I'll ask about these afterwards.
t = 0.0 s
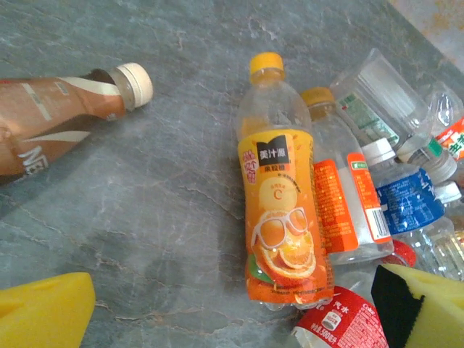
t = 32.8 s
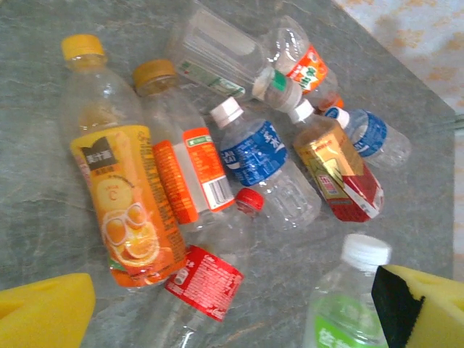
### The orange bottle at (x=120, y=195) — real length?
0.200 meters.

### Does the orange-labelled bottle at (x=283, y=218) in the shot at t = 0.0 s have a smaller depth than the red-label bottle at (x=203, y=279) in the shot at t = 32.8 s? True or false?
True.

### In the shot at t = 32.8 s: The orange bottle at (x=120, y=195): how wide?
0.055 meters.

